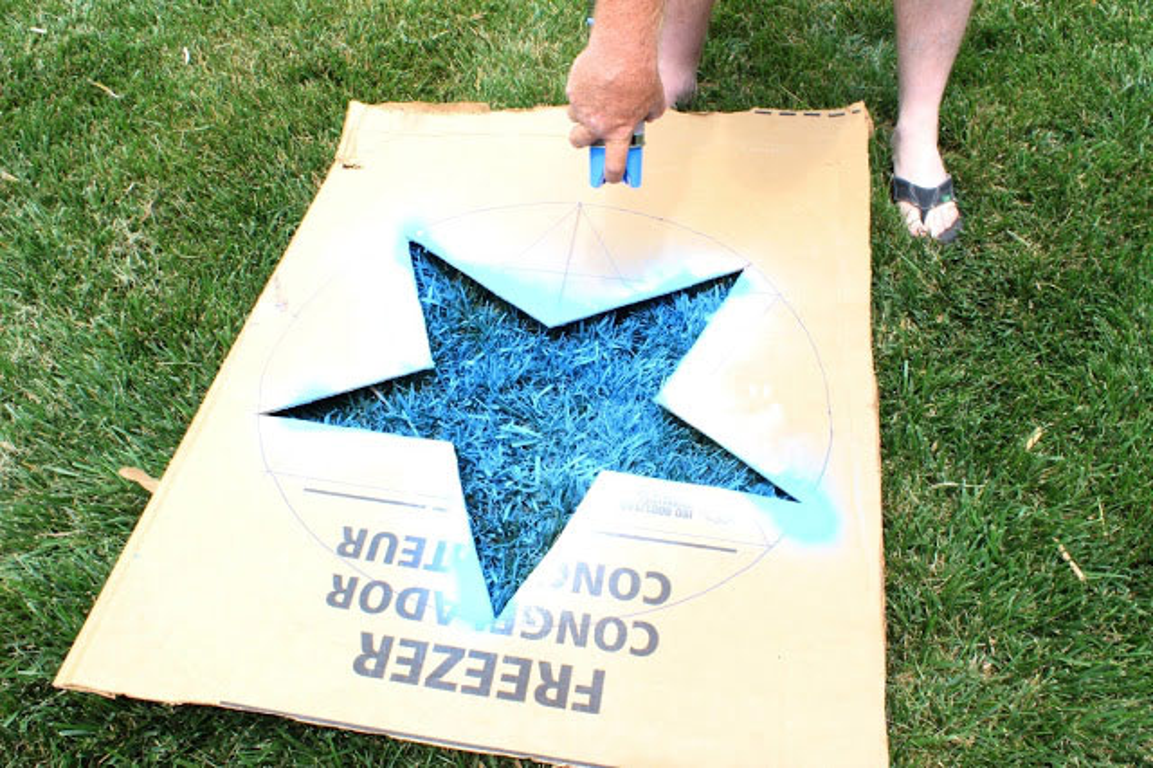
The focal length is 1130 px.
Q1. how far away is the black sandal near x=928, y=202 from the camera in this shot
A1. The depth is 144.1 cm.

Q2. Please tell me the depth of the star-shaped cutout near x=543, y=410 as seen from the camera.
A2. The camera is 127.2 cm from the star-shaped cutout near x=543, y=410.

